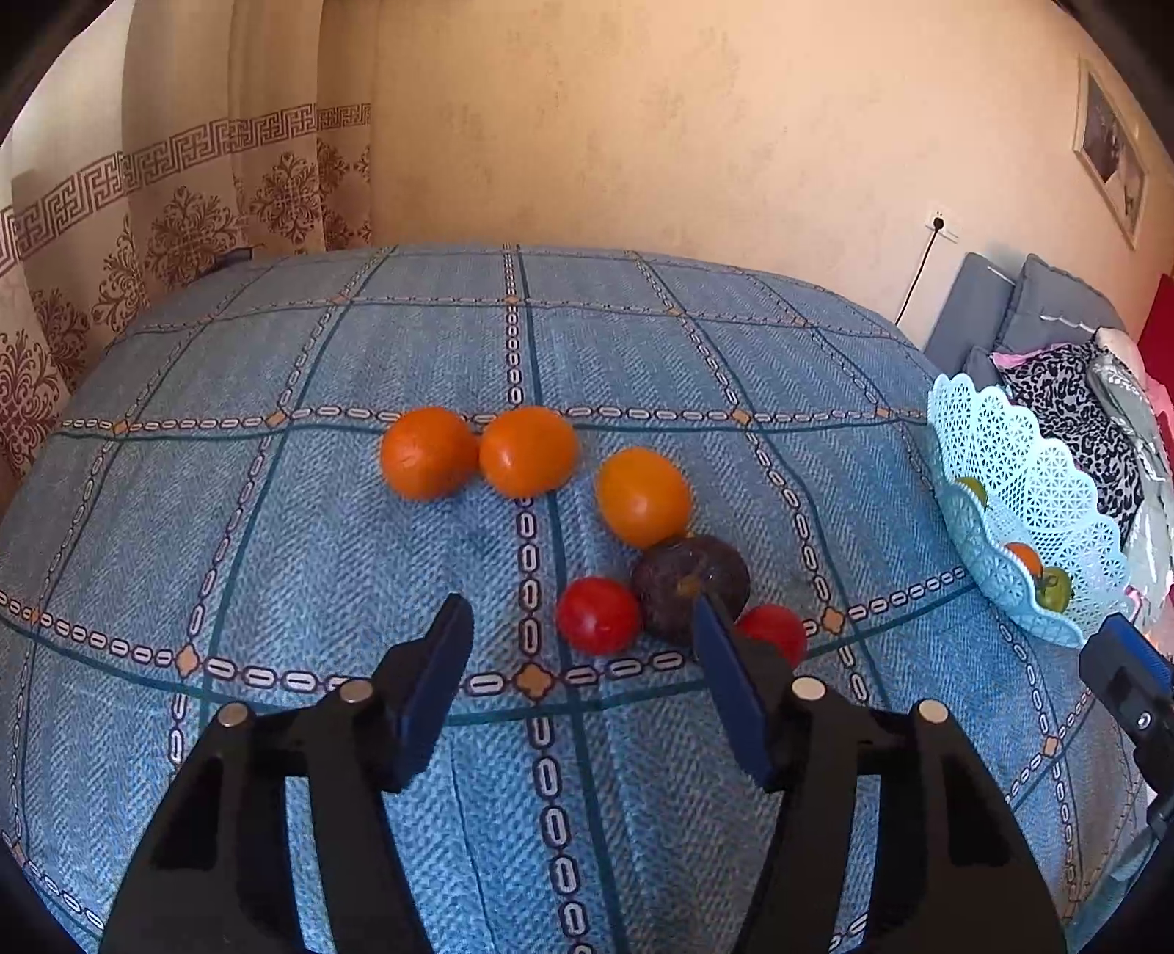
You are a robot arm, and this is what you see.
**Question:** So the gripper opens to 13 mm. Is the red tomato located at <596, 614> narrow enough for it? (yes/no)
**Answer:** no

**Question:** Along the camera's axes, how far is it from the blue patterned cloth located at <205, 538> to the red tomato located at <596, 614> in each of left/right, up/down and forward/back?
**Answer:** right by 161 mm; down by 18 mm; back by 4 mm

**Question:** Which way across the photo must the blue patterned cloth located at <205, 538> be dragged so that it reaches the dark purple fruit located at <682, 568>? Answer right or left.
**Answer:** right

